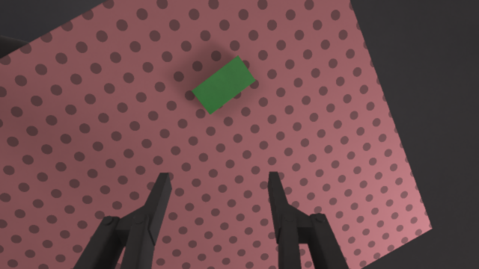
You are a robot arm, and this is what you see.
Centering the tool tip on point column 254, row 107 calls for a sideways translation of 4.0 centimeters to the right.
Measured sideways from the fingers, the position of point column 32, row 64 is 26.4 centimeters to the left.
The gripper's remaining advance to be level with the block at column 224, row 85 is 20.5 centimeters.
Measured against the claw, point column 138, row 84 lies left.
